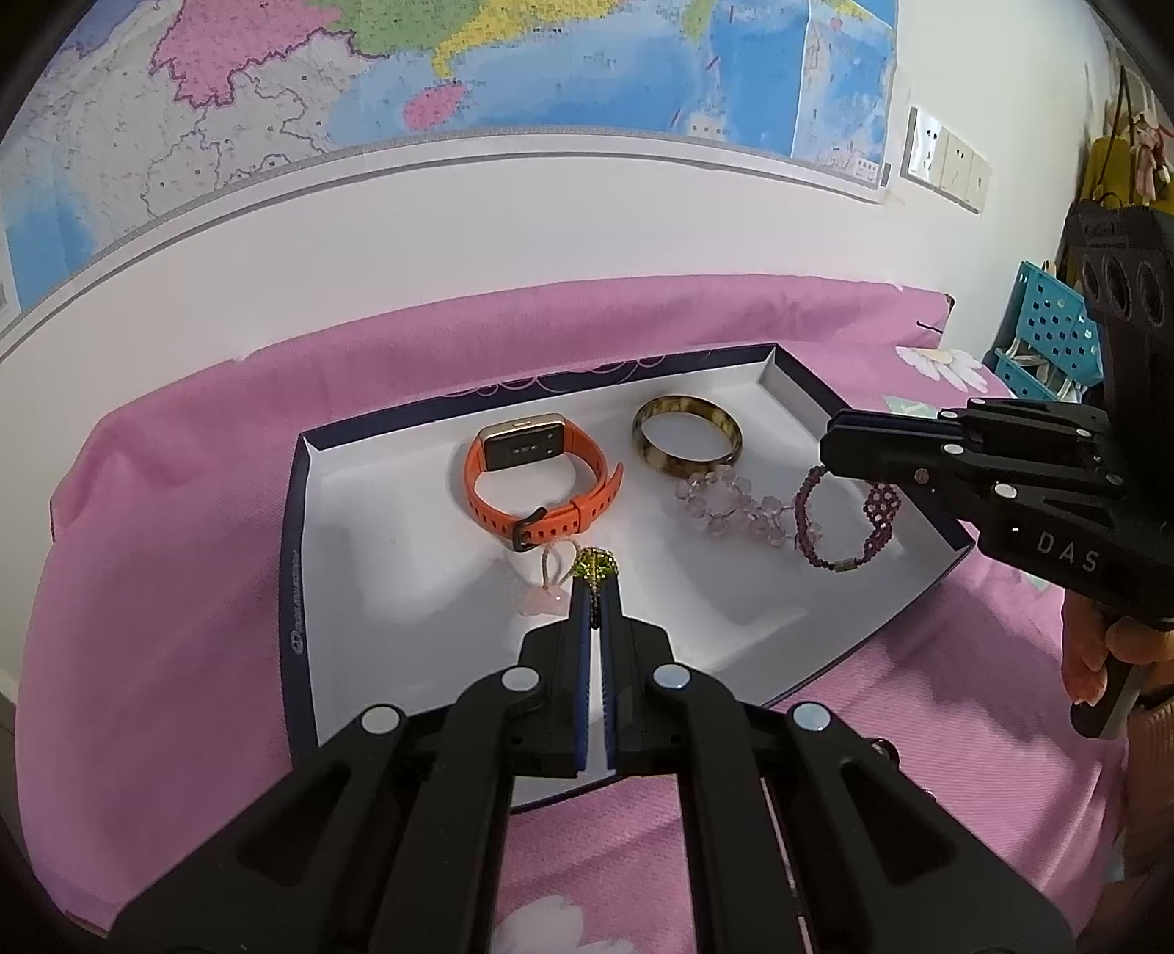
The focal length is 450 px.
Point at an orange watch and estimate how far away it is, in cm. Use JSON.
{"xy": [519, 442], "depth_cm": 21.6}
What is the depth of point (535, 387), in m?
0.236
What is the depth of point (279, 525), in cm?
19.2
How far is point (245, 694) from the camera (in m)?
0.129
